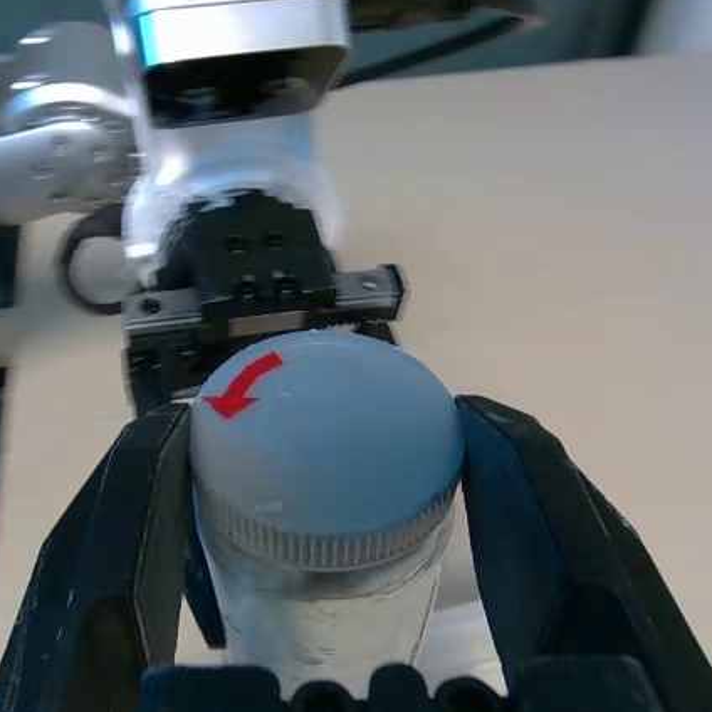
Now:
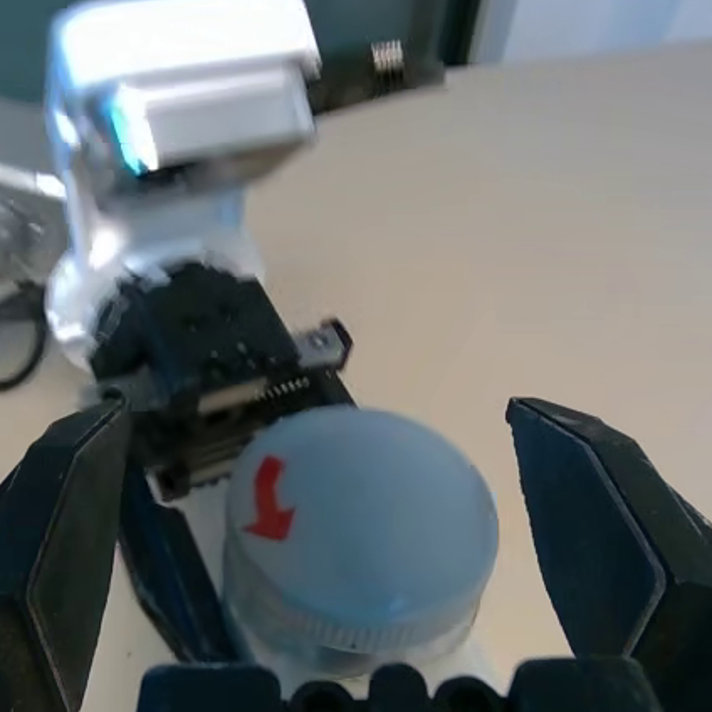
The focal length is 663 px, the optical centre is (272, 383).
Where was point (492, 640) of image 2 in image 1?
hidden
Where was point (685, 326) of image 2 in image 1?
out of view
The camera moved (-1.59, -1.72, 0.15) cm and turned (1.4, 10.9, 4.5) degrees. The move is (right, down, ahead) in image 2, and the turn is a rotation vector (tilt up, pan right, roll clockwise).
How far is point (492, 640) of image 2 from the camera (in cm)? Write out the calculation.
Same point in image 1: hidden, so can't triangulate
Estimated depth ≈ 28.2 cm
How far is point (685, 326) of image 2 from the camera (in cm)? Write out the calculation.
Same point in image 1: out of view, so can't triangulate
Estimated depth ≈ 44.8 cm
